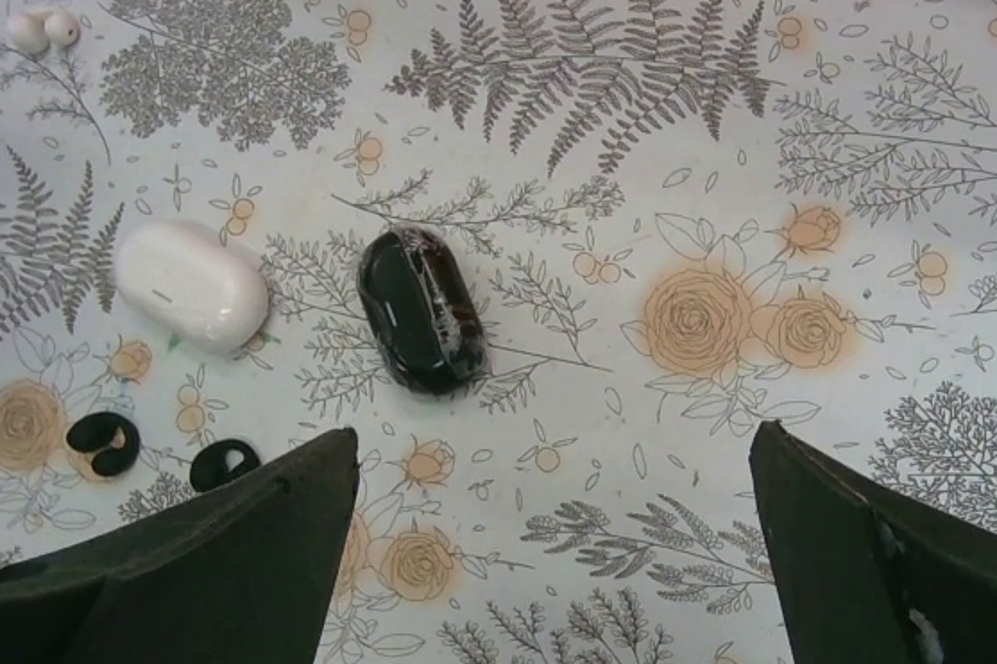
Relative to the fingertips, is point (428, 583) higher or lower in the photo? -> Point (428, 583) is lower in the photo.
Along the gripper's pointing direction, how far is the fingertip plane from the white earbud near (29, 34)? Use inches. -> About 9.2 inches.
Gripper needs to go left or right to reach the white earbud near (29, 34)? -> Left.
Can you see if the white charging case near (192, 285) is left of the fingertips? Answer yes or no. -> Yes
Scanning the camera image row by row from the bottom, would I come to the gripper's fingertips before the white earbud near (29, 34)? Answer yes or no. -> Yes.
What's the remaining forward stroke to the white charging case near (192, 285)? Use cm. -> The white charging case near (192, 285): 11.4 centimetres.
